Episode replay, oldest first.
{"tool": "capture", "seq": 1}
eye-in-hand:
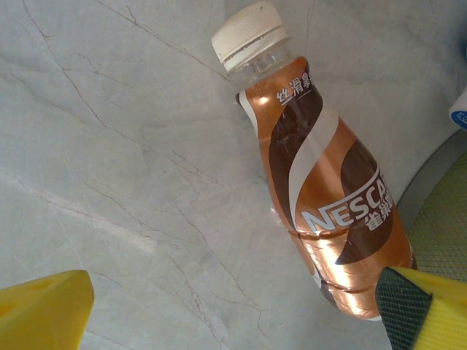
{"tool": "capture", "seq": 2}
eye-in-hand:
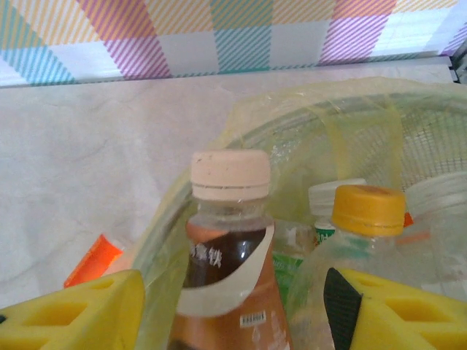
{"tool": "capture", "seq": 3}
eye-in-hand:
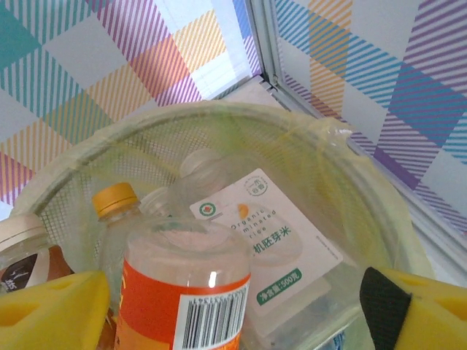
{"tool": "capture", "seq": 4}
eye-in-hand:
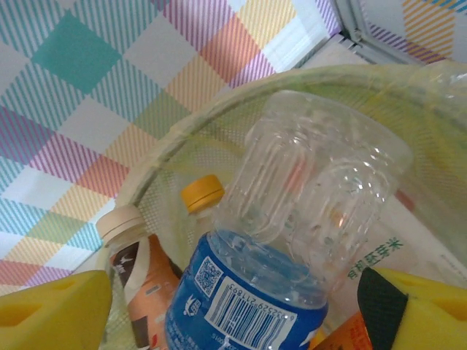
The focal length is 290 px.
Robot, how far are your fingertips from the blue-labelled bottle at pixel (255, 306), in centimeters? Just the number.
3

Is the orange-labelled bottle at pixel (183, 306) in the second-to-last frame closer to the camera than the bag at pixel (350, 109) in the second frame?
yes

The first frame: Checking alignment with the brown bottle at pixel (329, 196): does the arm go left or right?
right

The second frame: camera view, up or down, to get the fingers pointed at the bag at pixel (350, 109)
up

